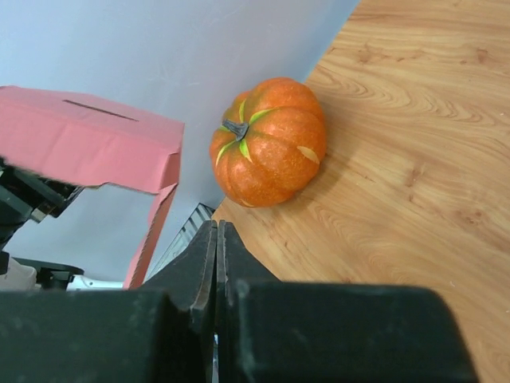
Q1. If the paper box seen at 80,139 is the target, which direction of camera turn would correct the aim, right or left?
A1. Left.

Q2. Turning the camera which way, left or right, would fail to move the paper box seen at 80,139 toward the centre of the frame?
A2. Right.

